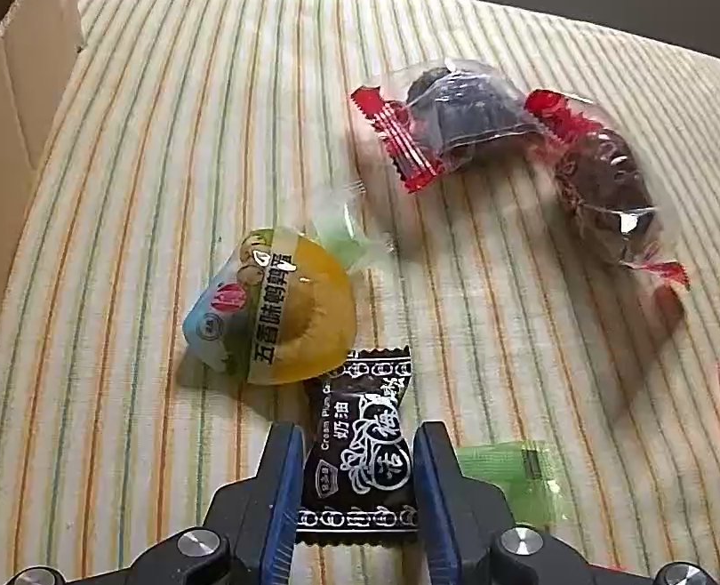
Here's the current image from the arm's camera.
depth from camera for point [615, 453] 0.137 m
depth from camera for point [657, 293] 0.173 m
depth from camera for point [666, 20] 0.576 m
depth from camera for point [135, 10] 0.227 m
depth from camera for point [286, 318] 0.133 m
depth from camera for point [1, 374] 0.124 m
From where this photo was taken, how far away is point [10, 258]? 0.141 m
